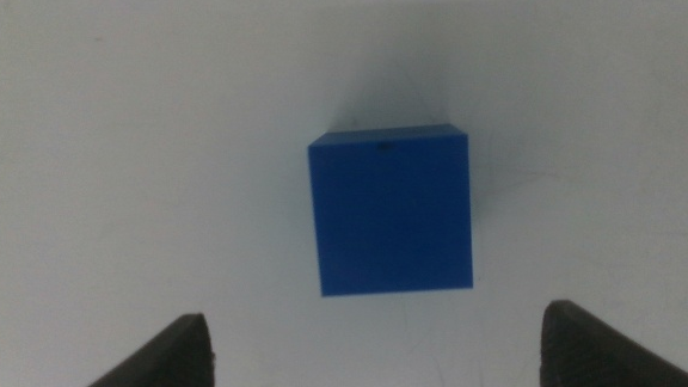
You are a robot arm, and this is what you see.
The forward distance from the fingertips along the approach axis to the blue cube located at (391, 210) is 5.6 cm.
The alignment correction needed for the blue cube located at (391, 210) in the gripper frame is 0.5 cm to the right and 1.2 cm up.
